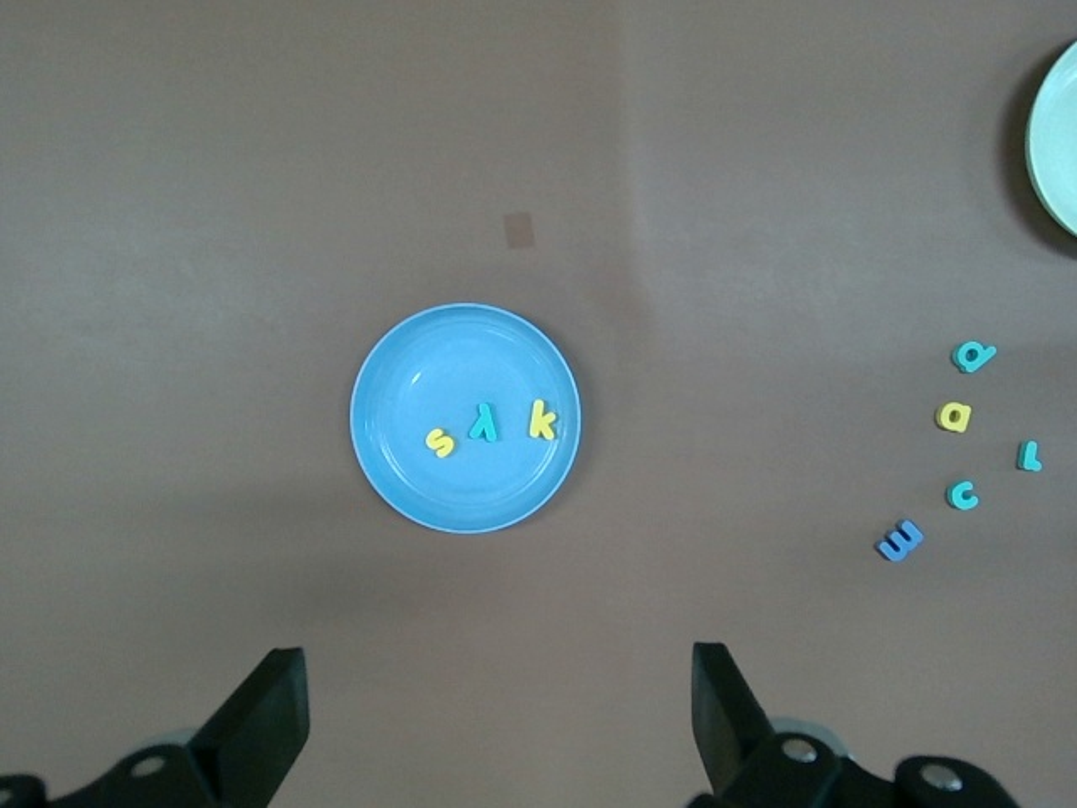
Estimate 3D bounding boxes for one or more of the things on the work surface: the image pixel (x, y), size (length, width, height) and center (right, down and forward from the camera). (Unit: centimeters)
1. blue plate: [465, 418]; [19.4, 19.2, 1.9]; [-6.2, 1.2, 57.2] cm

